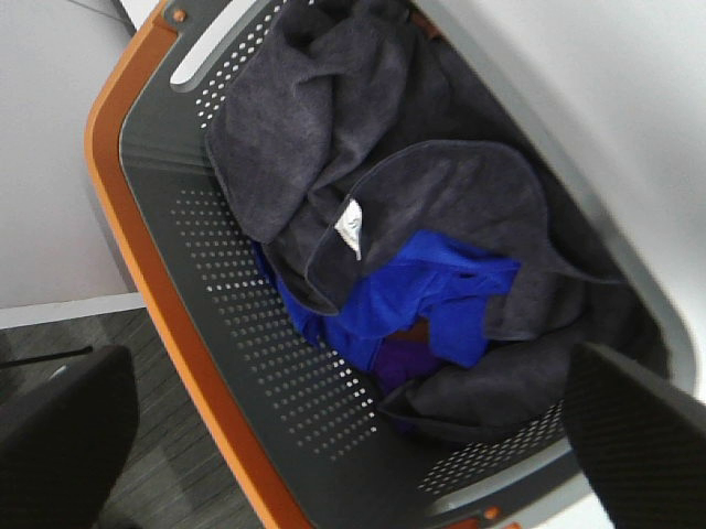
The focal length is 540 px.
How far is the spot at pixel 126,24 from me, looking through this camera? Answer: 68.6 centimetres
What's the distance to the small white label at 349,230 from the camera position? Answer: 37.1 centimetres
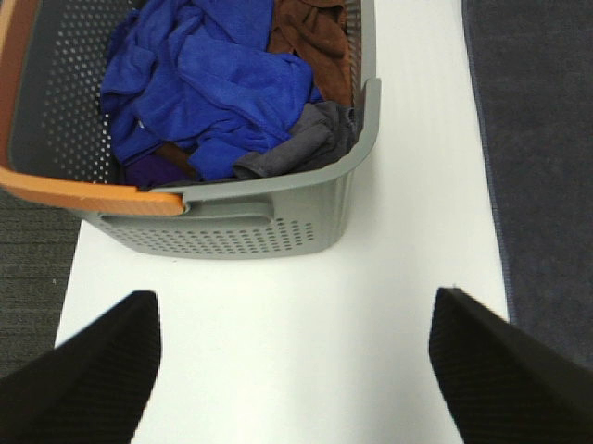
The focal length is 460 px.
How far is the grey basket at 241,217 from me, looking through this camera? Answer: 32.3 centimetres
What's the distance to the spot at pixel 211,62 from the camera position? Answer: 43.8 centimetres
